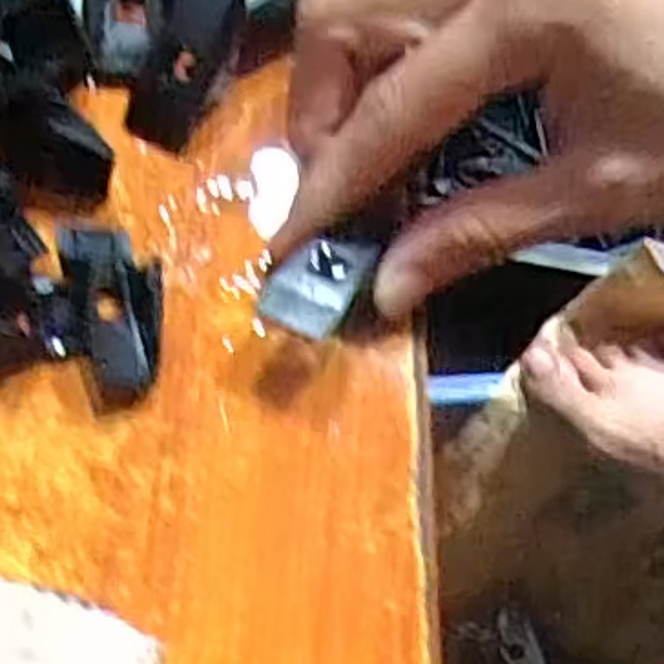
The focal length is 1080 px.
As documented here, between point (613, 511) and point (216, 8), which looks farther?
point (613, 511)

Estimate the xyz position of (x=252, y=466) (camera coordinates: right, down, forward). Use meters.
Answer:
(-0.017, 0.029, 0.230)

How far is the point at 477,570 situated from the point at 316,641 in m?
0.449

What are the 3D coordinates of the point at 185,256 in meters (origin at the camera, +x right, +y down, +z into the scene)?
(-0.035, -0.018, 0.256)

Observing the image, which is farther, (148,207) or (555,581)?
(555,581)

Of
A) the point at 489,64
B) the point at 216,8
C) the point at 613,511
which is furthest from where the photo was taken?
the point at 613,511

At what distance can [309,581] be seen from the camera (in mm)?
220

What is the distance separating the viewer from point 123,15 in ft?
0.931

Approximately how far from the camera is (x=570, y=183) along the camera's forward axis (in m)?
0.229

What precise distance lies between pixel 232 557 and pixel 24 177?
0.334ft

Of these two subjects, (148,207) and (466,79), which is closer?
(466,79)

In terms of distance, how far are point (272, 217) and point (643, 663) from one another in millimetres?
457

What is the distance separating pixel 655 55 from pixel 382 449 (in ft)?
0.315

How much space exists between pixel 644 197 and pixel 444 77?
0.049 meters

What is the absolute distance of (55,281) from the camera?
245 millimetres

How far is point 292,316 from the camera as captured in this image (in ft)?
0.765

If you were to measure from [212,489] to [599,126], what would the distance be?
109 millimetres

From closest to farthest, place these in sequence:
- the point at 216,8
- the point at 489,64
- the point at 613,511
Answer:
the point at 489,64
the point at 216,8
the point at 613,511

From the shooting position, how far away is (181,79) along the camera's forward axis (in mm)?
273

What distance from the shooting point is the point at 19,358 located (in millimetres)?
239

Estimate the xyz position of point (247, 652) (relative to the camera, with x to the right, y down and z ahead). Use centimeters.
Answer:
(-1.7, 6.4, 21.2)

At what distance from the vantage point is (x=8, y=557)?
220 mm

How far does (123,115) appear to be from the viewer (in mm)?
271
